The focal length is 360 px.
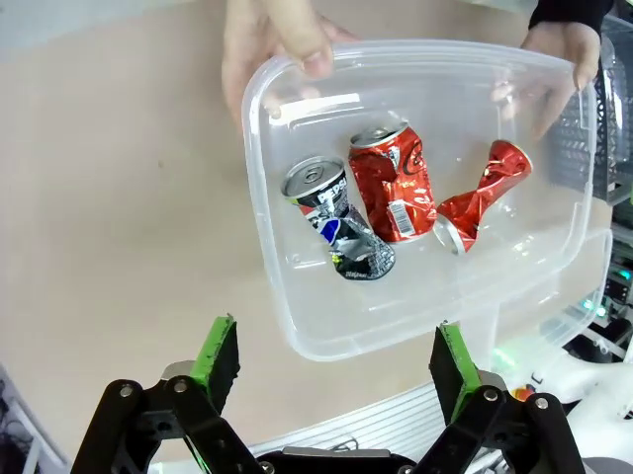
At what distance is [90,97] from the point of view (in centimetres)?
30.2

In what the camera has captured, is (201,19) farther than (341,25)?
No

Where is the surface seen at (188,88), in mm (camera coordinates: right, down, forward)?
(-134, -161, 335)

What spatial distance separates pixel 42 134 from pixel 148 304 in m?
0.233

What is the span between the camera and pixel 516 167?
32.3 cm

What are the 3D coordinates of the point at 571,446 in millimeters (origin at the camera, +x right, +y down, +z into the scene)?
(69, 55, 67)

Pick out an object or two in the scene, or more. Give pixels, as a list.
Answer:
- twisted red can (482,193)
- black-silver can (340,222)

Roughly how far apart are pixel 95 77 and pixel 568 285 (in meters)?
0.899

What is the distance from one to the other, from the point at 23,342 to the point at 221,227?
31.7cm

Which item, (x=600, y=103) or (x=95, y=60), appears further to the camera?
(x=600, y=103)

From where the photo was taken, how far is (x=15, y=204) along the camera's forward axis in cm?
30.2

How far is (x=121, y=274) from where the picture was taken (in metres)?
0.367

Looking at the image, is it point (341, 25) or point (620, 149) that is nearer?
point (341, 25)

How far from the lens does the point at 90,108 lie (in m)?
0.306

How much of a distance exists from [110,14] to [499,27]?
52.2 cm

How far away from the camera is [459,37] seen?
408 millimetres

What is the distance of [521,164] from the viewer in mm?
322

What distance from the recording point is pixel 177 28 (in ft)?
1.019
